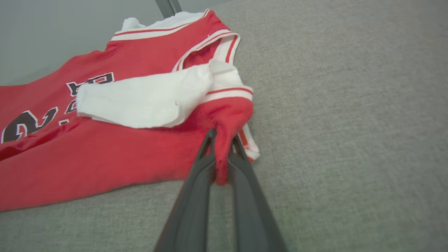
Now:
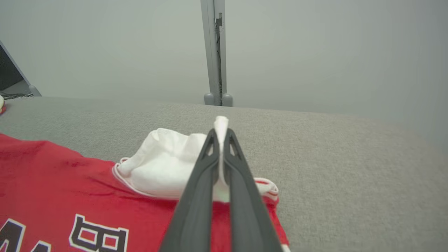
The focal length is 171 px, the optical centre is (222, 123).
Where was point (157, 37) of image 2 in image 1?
out of view
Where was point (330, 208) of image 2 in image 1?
[291, 50]
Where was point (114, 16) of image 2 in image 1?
out of view
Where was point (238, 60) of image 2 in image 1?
out of view
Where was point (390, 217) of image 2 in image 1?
[359, 37]
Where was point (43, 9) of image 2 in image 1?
out of view
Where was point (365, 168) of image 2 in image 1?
[329, 8]
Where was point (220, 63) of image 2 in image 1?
out of view
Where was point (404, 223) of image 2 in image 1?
[376, 38]
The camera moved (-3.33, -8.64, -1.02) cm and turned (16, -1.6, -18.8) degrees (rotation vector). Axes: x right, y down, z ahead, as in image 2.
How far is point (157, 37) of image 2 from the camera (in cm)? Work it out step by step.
In image 1: out of view, so can't triangulate
Depth by eye ≈ 55.7 cm
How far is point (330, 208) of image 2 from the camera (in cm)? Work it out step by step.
In image 1: (291, 50)
Lens distortion: small
Corrected for the turn = (291, 50) rotated by (-16, 1.6, 18.8) degrees = (304, 125)
Parallax in y = 125 − 208 = -83 px
Pixels from centre = 125 − 123 = 2 px
Depth = (focal length × move down − pixels from centre × move ahead) / parallax = (171 × (-8.64) − 2 × (-1.02)) / (-83) = (-1477.44 − (-2.04)) / (-83) = -1475.4 / (-83) = 17.8 cm
